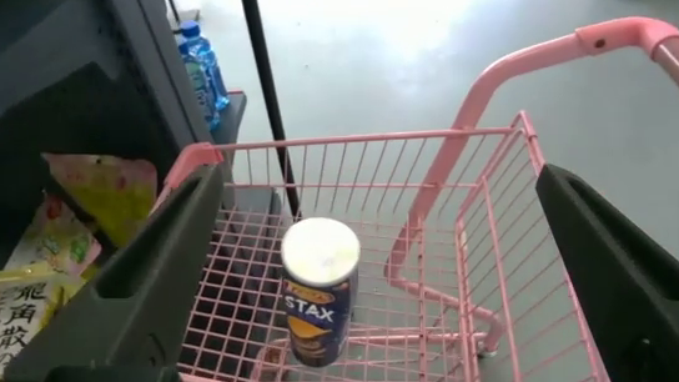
Of the spot at (567, 159) and the spot at (593, 260), the more remote from the camera is the spot at (567, 159).
The picture puts the spot at (147, 298) at a depth of eight centimetres.
Measured in 3D, the distance from the spot at (567, 159) to the spot at (147, 298) is one hundred fifty-four centimetres.
Relative to the camera, the spot at (612, 290) sits at a depth of nine centimetres.
From the viewpoint of this photo, the spot at (205, 195) is eleven centimetres away.
From the viewpoint of this photo, the spot at (76, 312) is seven centimetres away.
From the lens, the spot at (474, 99) is about forty-two centimetres away.
